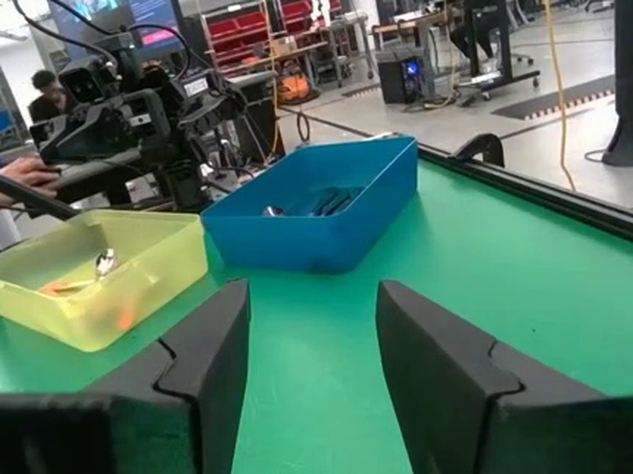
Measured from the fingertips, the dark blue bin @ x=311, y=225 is 15in away.
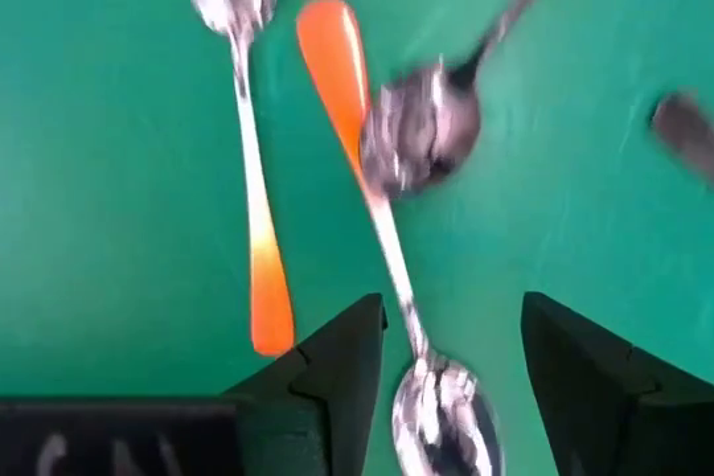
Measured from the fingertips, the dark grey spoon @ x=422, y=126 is 3in away.
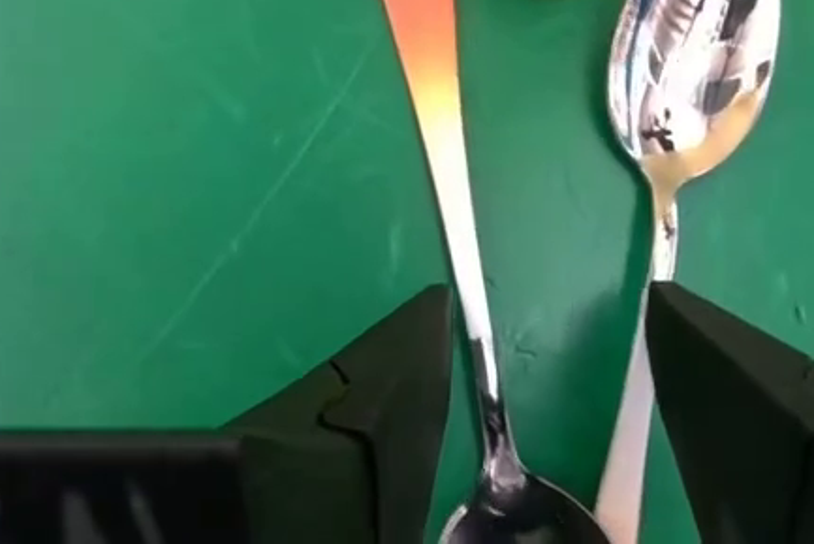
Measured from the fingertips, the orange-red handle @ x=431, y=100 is 2in away.
